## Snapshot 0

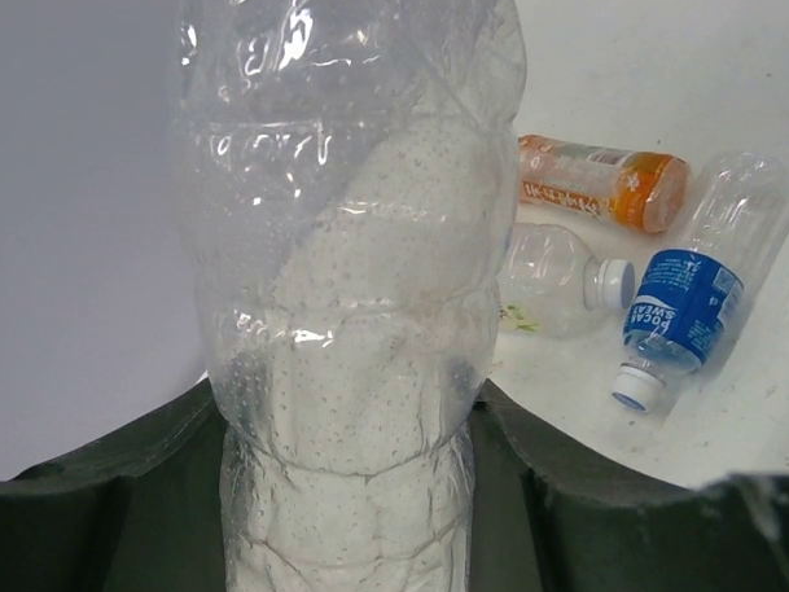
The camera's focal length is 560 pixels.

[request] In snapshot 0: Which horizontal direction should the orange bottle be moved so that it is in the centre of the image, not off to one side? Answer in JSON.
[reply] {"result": "left"}
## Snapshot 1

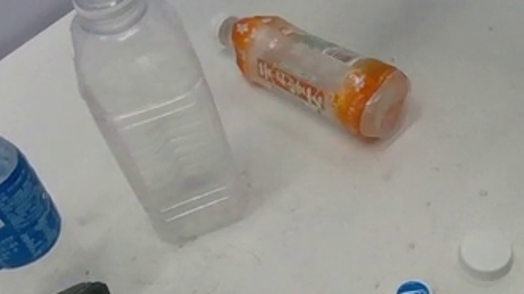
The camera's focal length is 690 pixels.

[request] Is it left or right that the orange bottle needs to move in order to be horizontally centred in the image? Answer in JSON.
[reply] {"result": "left"}
